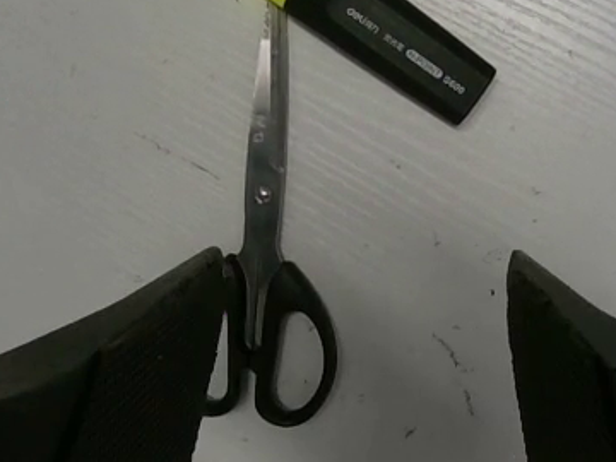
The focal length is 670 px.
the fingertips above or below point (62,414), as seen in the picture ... above
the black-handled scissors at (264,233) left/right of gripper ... left
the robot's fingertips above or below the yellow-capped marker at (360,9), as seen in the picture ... below
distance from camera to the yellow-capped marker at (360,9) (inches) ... 9
